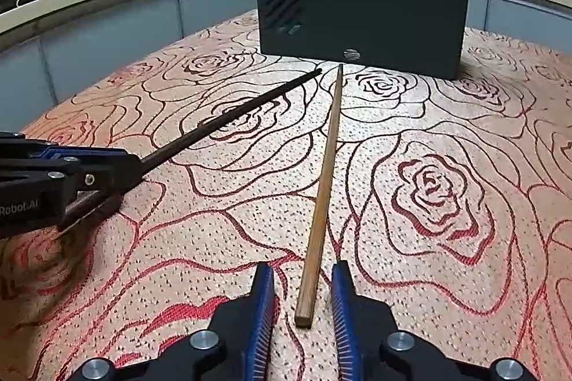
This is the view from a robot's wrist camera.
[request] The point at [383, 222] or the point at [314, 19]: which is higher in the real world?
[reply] It's the point at [314, 19].
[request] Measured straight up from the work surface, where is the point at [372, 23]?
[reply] It's 44 millimeters up.
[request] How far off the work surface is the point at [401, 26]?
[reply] It's 44 millimeters up.
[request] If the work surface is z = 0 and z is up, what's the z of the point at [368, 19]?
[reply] Its height is 47 millimeters.
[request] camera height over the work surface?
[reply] The camera is at 109 millimeters.
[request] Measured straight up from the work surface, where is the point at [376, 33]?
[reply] It's 34 millimeters up.
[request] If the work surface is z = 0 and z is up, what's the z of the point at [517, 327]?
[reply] Its height is 0 millimeters.
